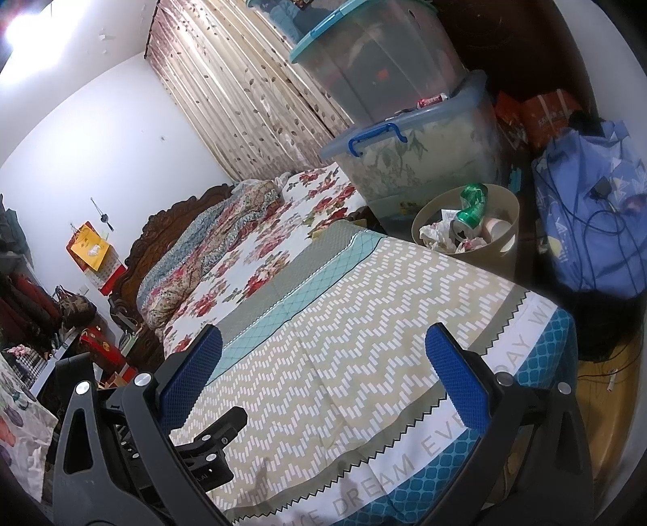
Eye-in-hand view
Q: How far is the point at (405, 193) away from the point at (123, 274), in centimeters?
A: About 244.2 centimeters.
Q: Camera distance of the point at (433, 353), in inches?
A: About 3.8 inches.
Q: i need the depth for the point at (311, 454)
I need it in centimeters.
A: About 20.8 centimeters.
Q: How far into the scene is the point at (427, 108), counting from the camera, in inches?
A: About 15.6 inches.
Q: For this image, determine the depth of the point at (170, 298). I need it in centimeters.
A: About 130.7 centimeters.
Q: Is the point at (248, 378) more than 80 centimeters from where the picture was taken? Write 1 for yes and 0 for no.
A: 0
